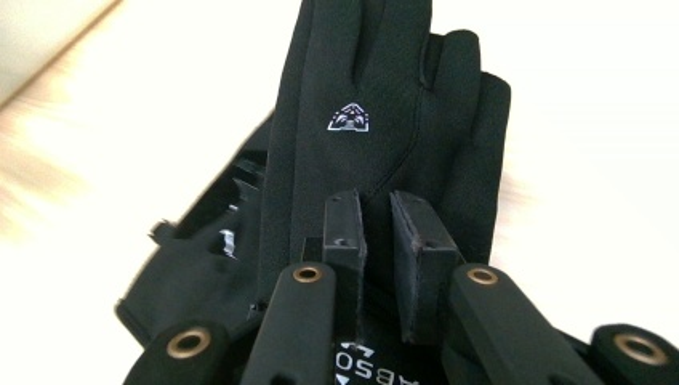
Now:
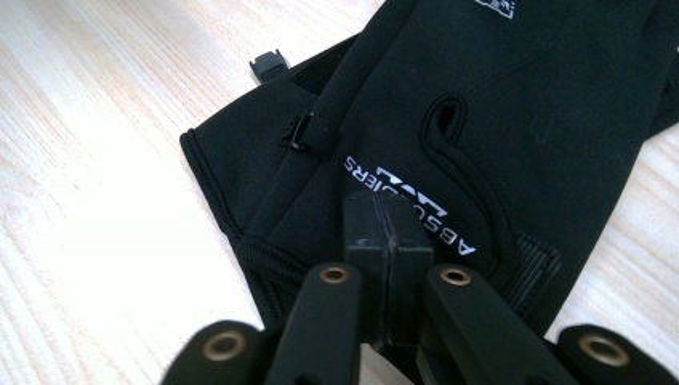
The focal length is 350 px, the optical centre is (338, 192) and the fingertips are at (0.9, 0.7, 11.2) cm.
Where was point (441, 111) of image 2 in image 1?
[252, 213]
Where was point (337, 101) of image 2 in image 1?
[195, 221]
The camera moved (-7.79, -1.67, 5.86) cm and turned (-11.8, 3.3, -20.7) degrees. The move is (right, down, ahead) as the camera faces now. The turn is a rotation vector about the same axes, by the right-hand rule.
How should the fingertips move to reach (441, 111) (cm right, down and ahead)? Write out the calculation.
Same point in image 1: (252, 213)
Lens distortion: small
With the camera's turn undone = (252, 213) rotated by (11.8, -3.3, 20.7) degrees = (240, 105)
Parallax in x = 240 - 441 = -201 px
Pixels from centre = 240 - 338 = -98 px
Depth = (focal length * move right - pixels from centre * move ahead) / parallax = (350 * (-7.79) - (-98) * 5.86) / (-201) = (-2726.5 - (-574.28)) / (-201) = -2152.22 / (-201) = 10.7 cm
Right of the camera = (x - centre x) * depth / focal length = (441 - 338) * 10.7 / 350 = 3.1 cm
Down from the camera = (y - centre y) * depth / focal length = (111 - 192) * 10.7 / 350 = -2.5 cm
From the fingertips = (right, down, depth) - fingertips = (3.1, -2.5, 10.7) - (0.9, 0.7, 11.2) = (2.2, -3.2, -0.5) cm
If I closed now, would that point be between the fingertips? no
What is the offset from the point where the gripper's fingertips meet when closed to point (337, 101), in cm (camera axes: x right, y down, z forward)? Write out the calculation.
Same point in image 1: (195, 221)
Lens distortion: small
With the camera's turn undone = (195, 221) rotated by (11.8, -3.3, 20.7) degrees = (180, 91)
Parallax in x = 180 - 337 = -157 px
Pixels from centre = 180 - 338 = -158 px
Depth = (focal length * move right - pixels from centre * move ahead) / parallax = (350 * (-7.79) - (-158) * 5.86) / (-157) = (-2726.5 - (-925.88)) / (-157) = -1800.62 / (-157) = 11.5 cm
Right of the camera = (x - centre x) * depth / focal length = (337 - 338) * 11.5 / 350 = 0.0 cm
Down from the camera = (y - centre y) * depth / focal length = (101 - 192) * 11.5 / 350 = -3.0 cm
From the fingertips = (right, down, depth) - fingertips = (0.0, -3.0, 11.5) - (0.9, 0.7, 11.2) = (-0.9, -3.7, 0.3) cm
If I closed now, would that point be between the fingertips? no
